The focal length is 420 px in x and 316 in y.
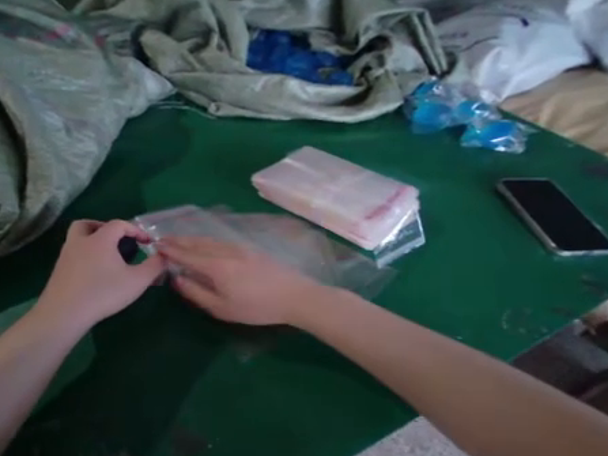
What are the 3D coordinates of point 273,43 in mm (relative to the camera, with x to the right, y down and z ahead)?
(-63, -435, 848)

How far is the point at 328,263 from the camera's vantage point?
0.46 m

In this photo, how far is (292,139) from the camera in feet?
2.20

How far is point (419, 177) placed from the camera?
629mm

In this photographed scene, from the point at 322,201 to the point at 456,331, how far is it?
8.54 inches

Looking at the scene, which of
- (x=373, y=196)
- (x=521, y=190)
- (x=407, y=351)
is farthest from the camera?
(x=521, y=190)

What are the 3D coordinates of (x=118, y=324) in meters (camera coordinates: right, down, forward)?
(-0.165, 0.112, 0.345)

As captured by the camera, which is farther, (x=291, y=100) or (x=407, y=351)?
(x=291, y=100)

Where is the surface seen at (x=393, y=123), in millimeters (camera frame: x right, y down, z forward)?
(139, -216, 753)

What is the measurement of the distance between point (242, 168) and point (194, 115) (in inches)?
6.76

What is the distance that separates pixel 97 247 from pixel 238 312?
133 mm

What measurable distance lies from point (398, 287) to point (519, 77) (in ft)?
2.81

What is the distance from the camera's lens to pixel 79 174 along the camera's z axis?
0.47 m

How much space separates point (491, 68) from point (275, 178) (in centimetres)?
76.7

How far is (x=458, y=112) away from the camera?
741 mm

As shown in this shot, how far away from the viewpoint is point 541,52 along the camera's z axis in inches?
41.22

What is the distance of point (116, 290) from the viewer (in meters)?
0.30

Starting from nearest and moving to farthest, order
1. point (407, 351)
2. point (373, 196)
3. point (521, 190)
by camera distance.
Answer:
point (407, 351) < point (373, 196) < point (521, 190)

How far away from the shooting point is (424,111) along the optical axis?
0.76 meters

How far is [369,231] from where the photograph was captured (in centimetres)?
45.7

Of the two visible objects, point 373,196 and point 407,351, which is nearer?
point 407,351

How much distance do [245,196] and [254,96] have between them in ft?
0.76
